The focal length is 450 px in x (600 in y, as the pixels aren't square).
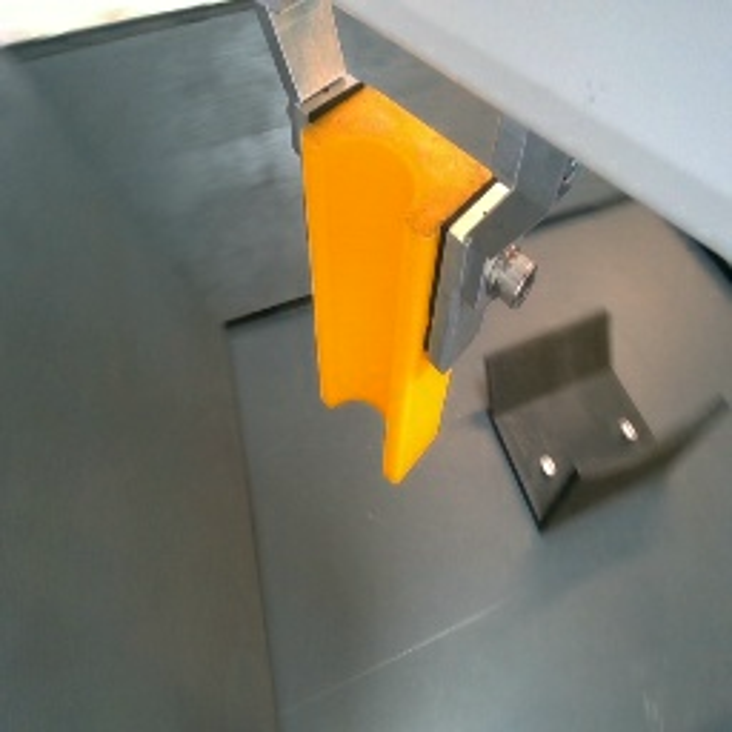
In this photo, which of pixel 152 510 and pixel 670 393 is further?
pixel 670 393

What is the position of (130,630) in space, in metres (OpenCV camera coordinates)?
(-0.121, 0.104, 0.235)

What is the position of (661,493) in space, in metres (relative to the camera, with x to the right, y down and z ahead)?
(0.242, 0.074, 0.352)

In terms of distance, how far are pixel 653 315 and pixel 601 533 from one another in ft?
0.630

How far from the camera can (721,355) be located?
411 millimetres

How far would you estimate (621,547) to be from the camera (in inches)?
13.10

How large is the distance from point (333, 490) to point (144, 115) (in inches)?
11.47

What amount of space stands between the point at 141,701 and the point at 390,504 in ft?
0.622

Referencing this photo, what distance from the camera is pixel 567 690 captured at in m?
0.291

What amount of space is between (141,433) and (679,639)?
380 mm

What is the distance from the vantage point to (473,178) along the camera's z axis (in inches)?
4.63

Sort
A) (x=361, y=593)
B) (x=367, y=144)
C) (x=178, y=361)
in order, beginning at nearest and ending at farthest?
(x=367, y=144), (x=361, y=593), (x=178, y=361)

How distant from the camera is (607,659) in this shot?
0.299 meters

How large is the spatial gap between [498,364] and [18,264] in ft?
1.134

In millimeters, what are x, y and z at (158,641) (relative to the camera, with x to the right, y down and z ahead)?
(-109, 112, 244)

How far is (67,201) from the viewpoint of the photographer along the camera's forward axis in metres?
0.338

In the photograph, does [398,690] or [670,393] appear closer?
[398,690]

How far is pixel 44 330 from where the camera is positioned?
0.276 metres

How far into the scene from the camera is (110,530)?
0.825ft

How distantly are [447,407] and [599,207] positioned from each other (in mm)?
277

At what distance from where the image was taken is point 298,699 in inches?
11.42

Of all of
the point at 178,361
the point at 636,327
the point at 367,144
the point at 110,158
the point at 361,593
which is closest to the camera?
the point at 367,144

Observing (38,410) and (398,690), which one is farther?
(398,690)
